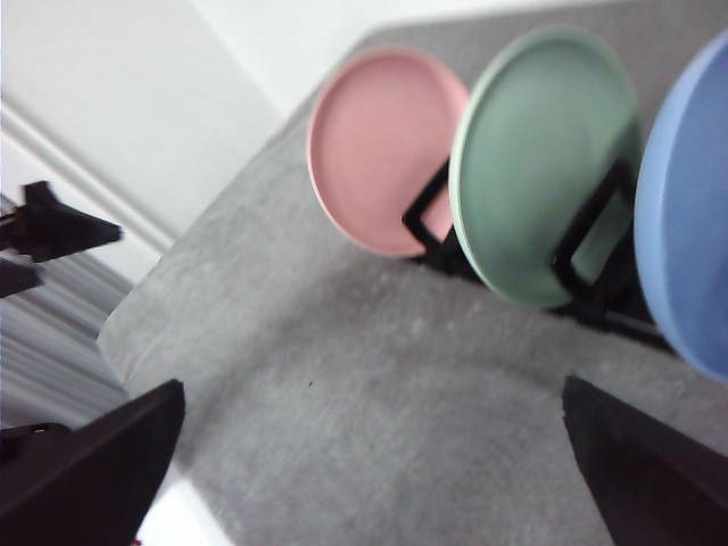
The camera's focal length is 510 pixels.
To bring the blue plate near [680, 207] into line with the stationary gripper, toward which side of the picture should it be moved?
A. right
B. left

B.

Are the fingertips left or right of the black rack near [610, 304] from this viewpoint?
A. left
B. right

A.

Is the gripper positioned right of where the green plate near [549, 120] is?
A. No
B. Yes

A.

